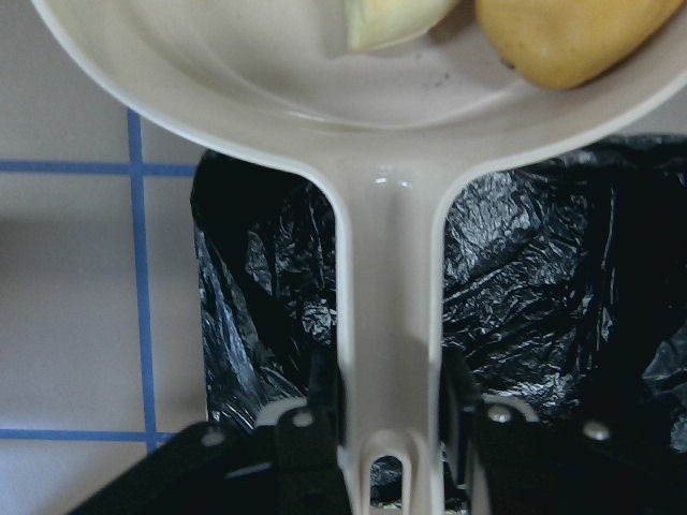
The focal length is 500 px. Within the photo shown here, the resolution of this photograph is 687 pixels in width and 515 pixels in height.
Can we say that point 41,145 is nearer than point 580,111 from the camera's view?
No

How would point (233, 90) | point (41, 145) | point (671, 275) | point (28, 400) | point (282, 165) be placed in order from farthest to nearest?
point (28, 400), point (41, 145), point (671, 275), point (233, 90), point (282, 165)

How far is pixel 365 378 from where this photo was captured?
0.15m

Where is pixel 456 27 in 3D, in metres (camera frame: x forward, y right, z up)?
(0.188, 0.039, 0.086)

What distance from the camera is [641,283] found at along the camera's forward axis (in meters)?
0.36

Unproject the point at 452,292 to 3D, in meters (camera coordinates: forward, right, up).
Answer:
(0.374, 0.075, -0.027)

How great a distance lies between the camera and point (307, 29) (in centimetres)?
18.6

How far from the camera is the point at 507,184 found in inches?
13.97

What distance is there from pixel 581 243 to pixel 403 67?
0.23 meters

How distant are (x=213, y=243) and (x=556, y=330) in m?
0.26

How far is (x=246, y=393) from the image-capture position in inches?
14.76

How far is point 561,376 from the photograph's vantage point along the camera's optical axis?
38.2 cm

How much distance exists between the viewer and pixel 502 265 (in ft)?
1.20

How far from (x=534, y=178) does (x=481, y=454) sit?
0.29 metres

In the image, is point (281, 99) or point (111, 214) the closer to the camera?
point (281, 99)

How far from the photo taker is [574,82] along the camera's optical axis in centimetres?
17.1

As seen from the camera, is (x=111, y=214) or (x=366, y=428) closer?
(x=366, y=428)

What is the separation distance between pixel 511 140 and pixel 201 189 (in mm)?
247

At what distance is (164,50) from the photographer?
16.8 centimetres

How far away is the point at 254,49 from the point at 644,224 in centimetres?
30.2

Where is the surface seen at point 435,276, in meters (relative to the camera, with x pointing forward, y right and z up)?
(0.142, 0.024, -0.006)

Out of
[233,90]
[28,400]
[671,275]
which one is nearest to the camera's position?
[233,90]

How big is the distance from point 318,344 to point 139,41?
25.0cm
